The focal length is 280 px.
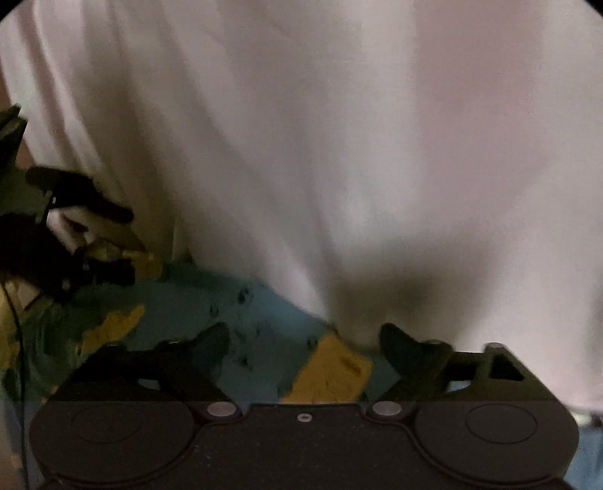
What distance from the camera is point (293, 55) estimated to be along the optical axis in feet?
0.322

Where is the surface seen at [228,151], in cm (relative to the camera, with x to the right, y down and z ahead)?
(-4.3, -6.4, 15.4)

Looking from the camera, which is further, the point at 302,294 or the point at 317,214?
the point at 302,294

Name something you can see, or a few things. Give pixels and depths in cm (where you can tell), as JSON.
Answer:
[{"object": "pink cloth", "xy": [339, 151], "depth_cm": 12.4}, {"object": "thin black cable", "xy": [22, 364]}, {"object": "pants", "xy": [181, 313], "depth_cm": 20.3}]

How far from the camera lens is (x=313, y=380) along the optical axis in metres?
0.159

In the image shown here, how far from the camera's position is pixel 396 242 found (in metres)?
0.139

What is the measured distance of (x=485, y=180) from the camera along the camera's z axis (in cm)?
9.8

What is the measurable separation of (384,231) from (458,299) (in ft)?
0.194

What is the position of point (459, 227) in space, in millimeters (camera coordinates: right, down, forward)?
(73, -16, 118)

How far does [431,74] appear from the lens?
80 mm

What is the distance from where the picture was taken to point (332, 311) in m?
0.184

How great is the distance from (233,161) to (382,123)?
0.091 m

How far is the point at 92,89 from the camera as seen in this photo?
169 mm

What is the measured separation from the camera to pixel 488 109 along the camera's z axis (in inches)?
3.04

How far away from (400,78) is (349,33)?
0.027 meters

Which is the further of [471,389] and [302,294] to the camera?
[302,294]

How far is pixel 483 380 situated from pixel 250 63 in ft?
0.505

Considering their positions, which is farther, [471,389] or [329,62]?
[329,62]
